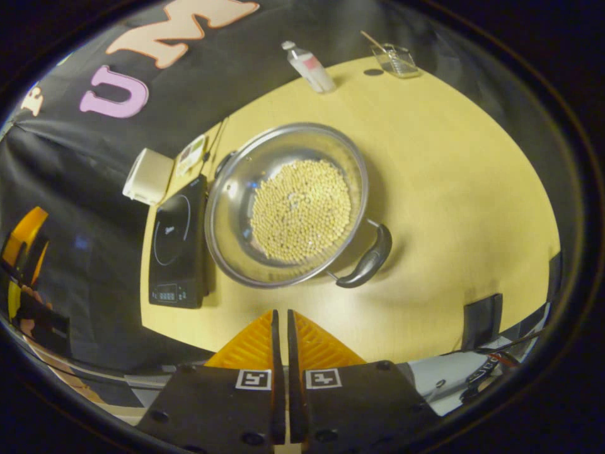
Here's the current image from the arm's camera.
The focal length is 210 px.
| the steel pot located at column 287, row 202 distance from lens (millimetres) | 355 |
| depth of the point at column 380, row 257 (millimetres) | 173 |
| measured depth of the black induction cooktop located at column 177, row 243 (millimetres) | 415 |
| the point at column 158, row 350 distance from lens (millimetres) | 609 |
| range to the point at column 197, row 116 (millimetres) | 568 |
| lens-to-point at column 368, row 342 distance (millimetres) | 222 |
